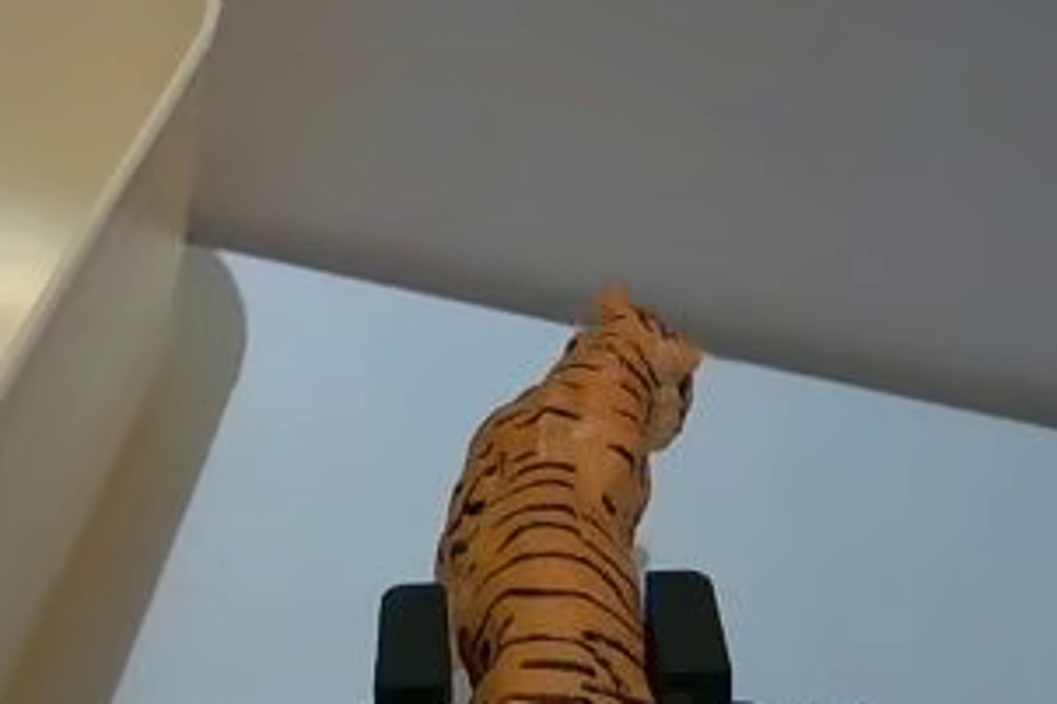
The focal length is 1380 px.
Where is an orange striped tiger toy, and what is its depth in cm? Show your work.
Pixel: (537, 576)
Endpoints: (447, 593), (639, 610)
Apparent size = sqrt((639 - 447)^2 + (610 - 593)^2) = 193 px
Real size: about 2.3 cm
Distance from the camera = focal length * real size / apparent size = 1380 * 2.3 / 193 = 16.4 cm
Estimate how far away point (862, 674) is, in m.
0.250
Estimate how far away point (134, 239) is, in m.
0.195
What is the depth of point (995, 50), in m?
0.257
